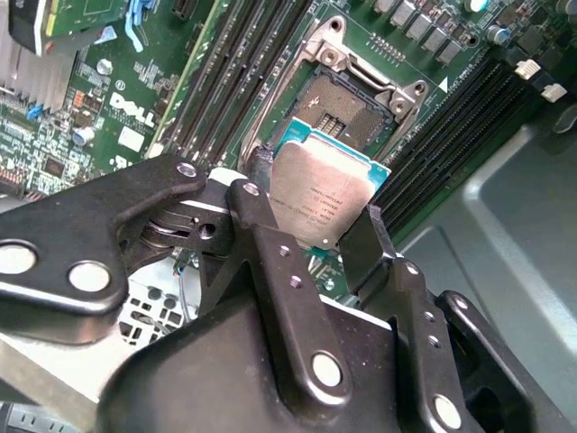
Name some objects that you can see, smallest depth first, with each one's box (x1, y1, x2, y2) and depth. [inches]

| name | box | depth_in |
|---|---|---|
| metal CPU socket | [270, 135, 375, 249] | 5.6 |
| silver heatsink | [0, 0, 74, 111] | 7.3 |
| green computer motherboard | [0, 0, 574, 199] | 7.5 |
| metal CPU socket | [271, 67, 393, 151] | 7.7 |

